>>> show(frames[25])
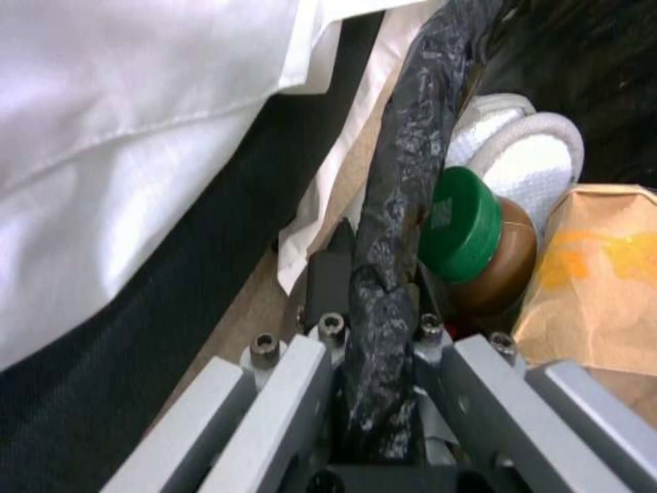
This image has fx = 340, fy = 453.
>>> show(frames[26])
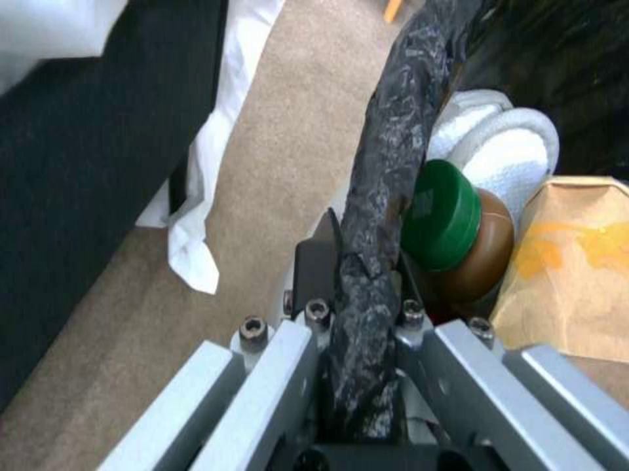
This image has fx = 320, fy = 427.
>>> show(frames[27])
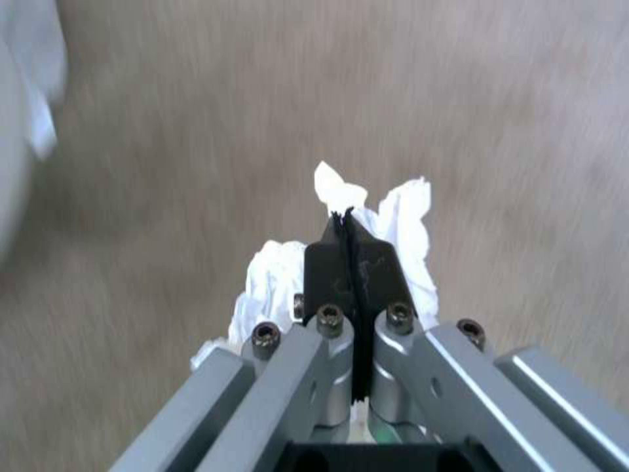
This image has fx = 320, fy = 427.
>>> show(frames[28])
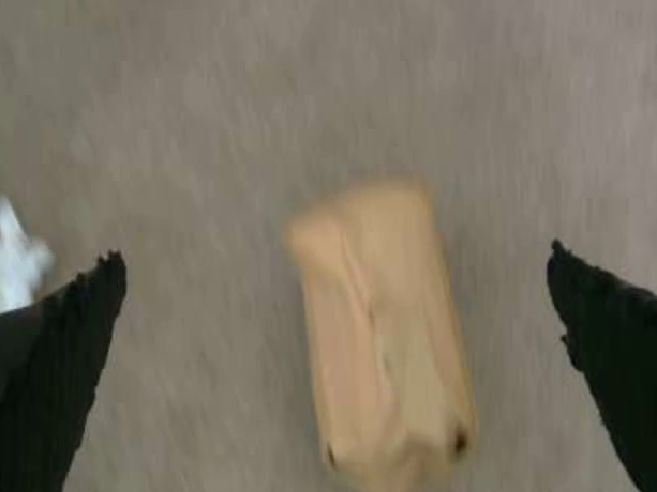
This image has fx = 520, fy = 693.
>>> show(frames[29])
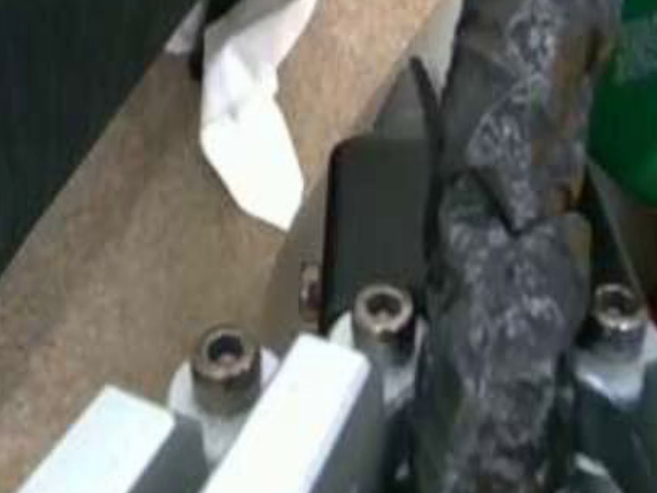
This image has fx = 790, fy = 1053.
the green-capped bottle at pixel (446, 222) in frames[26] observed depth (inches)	6.0
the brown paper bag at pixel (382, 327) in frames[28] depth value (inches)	12.0
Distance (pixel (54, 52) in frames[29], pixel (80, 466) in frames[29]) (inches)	4.9
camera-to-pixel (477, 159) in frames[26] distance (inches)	6.8
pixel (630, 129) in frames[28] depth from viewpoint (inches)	16.9
